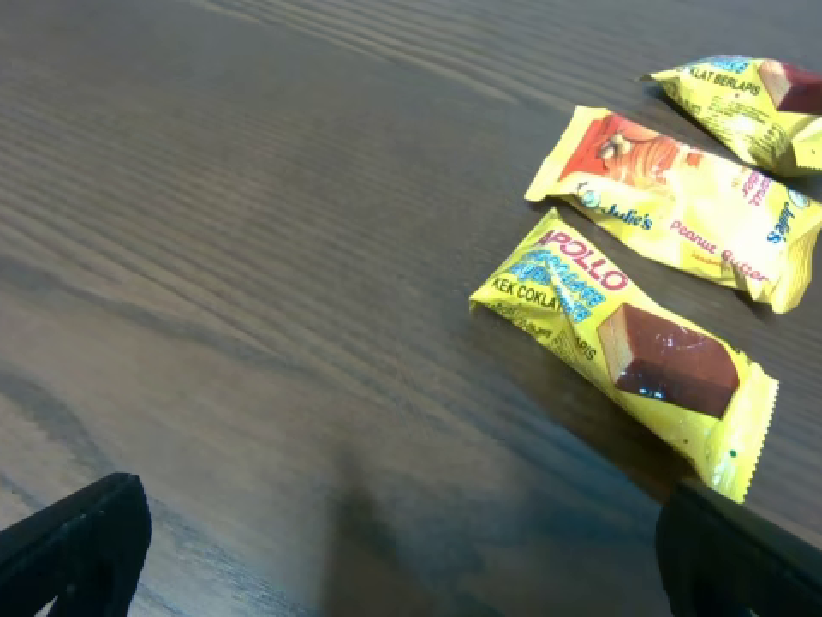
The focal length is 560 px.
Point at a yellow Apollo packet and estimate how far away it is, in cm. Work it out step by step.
Pixel: (675, 376)
Edge pixels: (510, 255), (761, 446)
Apparent size = sqrt((761 - 510)**2 + (446 - 255)**2) = 315 px
Real size ~ 10.5 cm
Depth = focal length * real size / apparent size = 560 * 10.5 / 315 = 18.7 cm
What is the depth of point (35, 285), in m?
0.224
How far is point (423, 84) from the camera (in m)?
0.294
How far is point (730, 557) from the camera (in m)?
0.075
